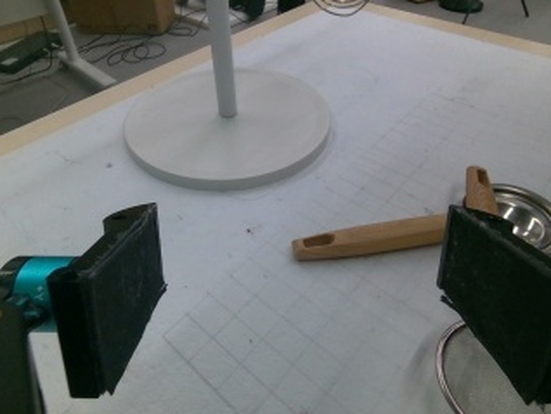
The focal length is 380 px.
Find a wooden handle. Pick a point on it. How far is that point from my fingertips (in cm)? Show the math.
Where the fingertips would meet: pixel (295, 232), depth ~ 11.4 cm
Wooden handle: pixel (392, 236), depth ~ 26.3 cm
Ahead = object depth - fingertip depth = 26.3 - 11.4 = 14.9 cm
Right of the fingertips ~ 8.1 cm
Down from the fingertips ~ 1.3 cm
Total distance = sqrt(ahead**2 + right**2 + down**2) = sqrt(14.9**2 + 8.1**2 + 1.3**2) = 17.0 cm
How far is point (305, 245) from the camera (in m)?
0.270
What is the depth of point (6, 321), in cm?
6.1
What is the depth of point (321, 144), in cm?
35.3
